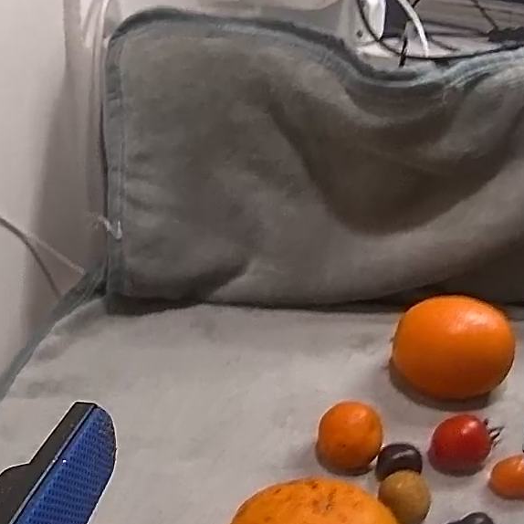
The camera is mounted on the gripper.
Is the big orange at column 451, row 345 or the red tomato at column 461, row 444 wider in reality?
[a] the red tomato
[b] the big orange
[b]
What should the robot do to move the red tomato at column 461, row 444 to where the small orange tomato at column 512, row 481 is? Give the distances along the camera's left/right, up/down and forward/back.
[a] left: 0.026 metres / down: 0.019 metres / back: 0.015 metres
[b] right: 0.026 metres / down: 0.019 metres / back: 0.015 metres
[b]
Does the big orange at column 451, row 345 need to move down or up in the image so that it reaches the small orange tomato at column 512, row 481?
[a] down
[b] up
[a]
Horizontal centring check: should the big orange at column 451, row 345 move left or right, with the camera held still?
[a] right
[b] left
[b]
